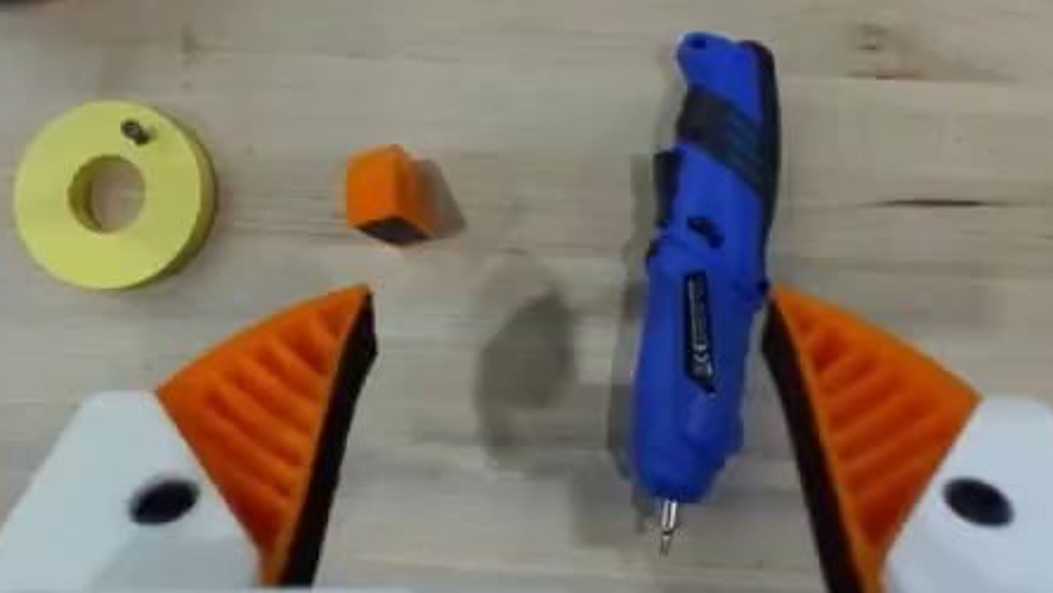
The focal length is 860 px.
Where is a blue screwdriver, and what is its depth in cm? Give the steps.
Location: (716, 168)
Edges: (687, 501), (728, 40)
Span in pixels = sqrt((728 - 687)^2 + (501 - 40)^2) = 463 px
True span ≈ 20.5 cm
Depth = focal length * true span / span in pixels = 860 * 20.5 / 463 = 38.1 cm
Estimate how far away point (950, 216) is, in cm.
41.8
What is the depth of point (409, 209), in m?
0.36
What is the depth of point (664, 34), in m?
0.43
